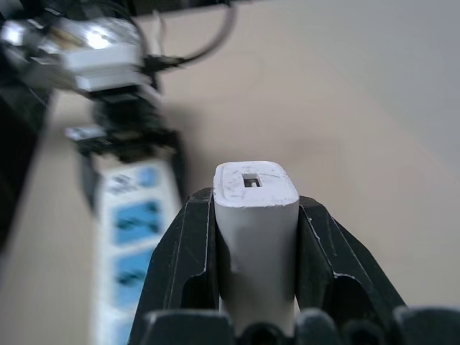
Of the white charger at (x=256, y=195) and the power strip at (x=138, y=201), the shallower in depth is the white charger.
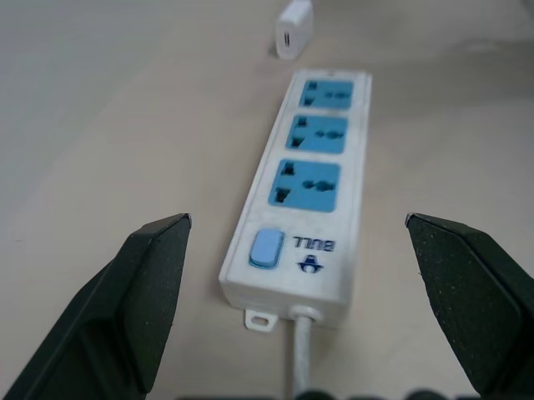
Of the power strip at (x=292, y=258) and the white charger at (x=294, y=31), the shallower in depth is the power strip.
